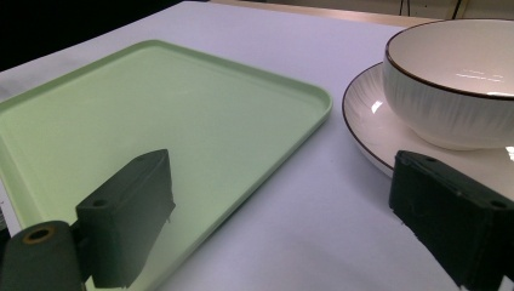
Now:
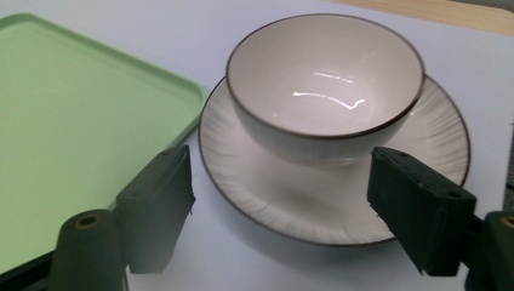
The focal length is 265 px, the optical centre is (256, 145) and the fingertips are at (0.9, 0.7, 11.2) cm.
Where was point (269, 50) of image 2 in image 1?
[414, 47]
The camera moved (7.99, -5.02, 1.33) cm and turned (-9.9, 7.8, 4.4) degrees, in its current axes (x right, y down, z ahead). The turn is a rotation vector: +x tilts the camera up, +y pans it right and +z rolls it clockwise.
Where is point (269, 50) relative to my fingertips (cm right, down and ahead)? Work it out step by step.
Same point in image 1: (414, 47)
Lens distortion: small
Without the rotation = (414, 47) rotated by (9.9, -7.8, -4.4) degrees = (370, -11)
Disparity in x = 370 - 269 = 101 px
Pixels from centre = 370 - 256 = 114 px
Depth = (focal length * move right - pixels from centre * move ahead) / disparity = (265 * 7.99 - 114 * 1.33) / 101 = (2117.35 - 151.62) / 101 = 1965.73 / 101 = 19.5 cm
Right of the camera = (x - centre x) * depth / focal length = (269 - 256) * 19.5 / 265 = 1.0 cm
Down from the camera = (y - centre y) * depth / focal length = (50 - 145) * 19.5 / 265 = -7.0 cm
From the fingertips = (right, down, depth) - fingertips = (1.0, -7.0, 19.5) - (0.9, 0.7, 11.2) = (0.1, -7.7, 8.3) cm
Is that point where the fingertips would close? no
